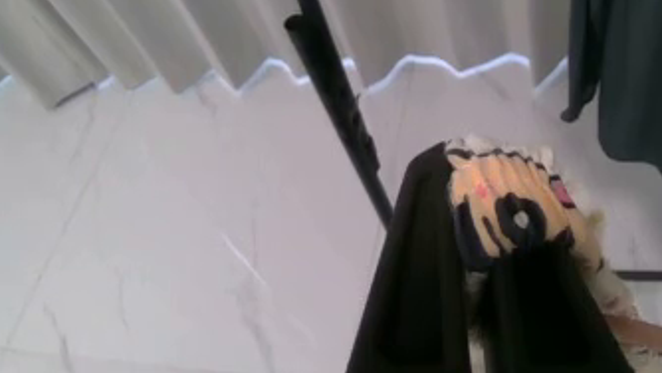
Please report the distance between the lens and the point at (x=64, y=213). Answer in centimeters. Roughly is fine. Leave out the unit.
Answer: 166
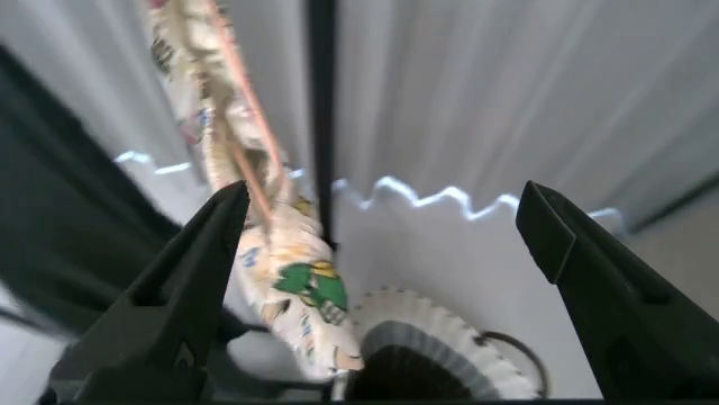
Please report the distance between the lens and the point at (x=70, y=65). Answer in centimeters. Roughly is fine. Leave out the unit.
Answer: 100
